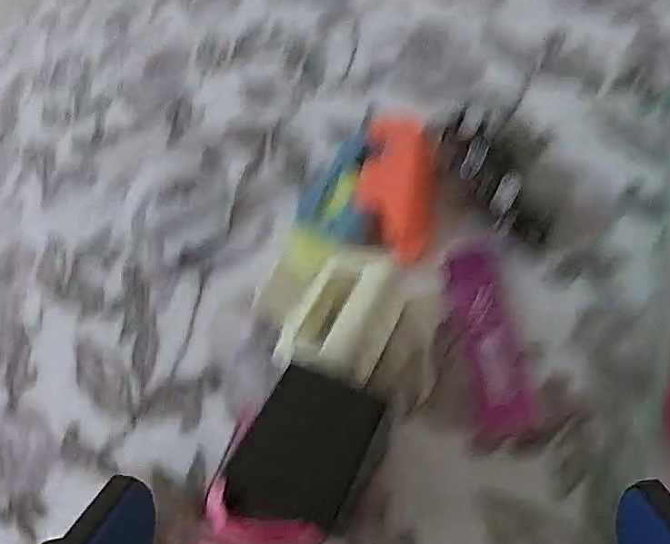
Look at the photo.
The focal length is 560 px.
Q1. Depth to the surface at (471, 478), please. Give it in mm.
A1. Approx. 190 millimeters

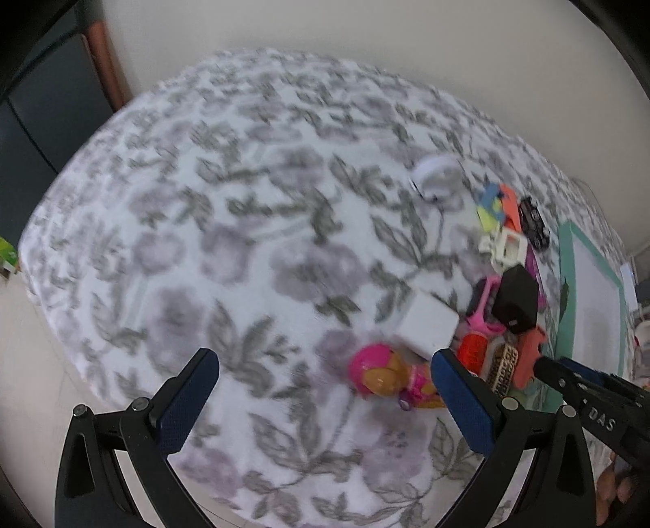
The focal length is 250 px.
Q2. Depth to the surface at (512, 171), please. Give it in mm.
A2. Approx. 286 millimeters

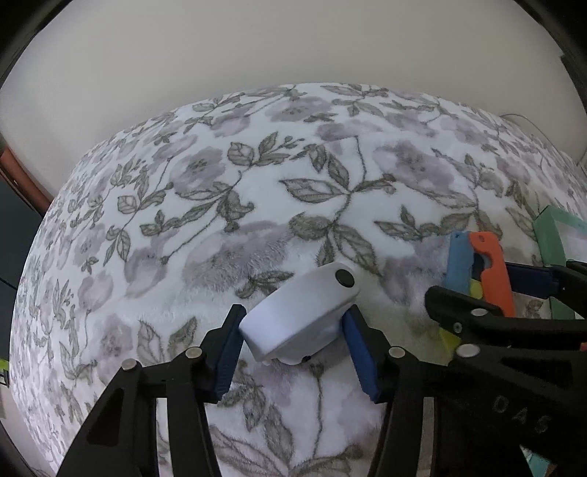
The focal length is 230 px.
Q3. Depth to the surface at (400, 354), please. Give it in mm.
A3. Approx. 71 millimeters

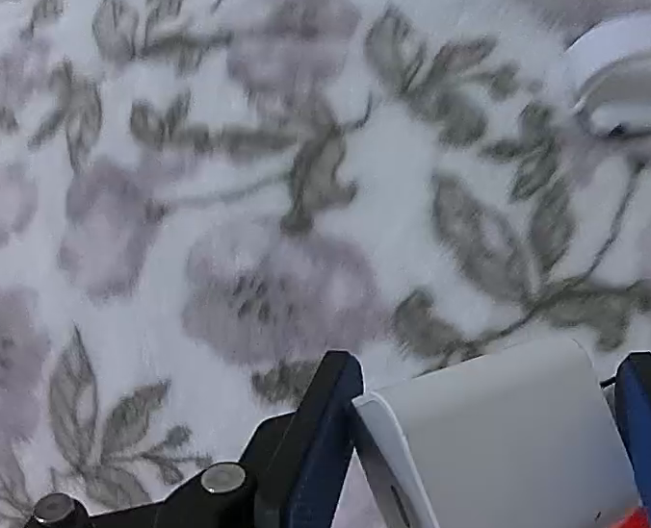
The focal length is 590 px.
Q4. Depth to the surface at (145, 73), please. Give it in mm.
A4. Approx. 264 millimeters

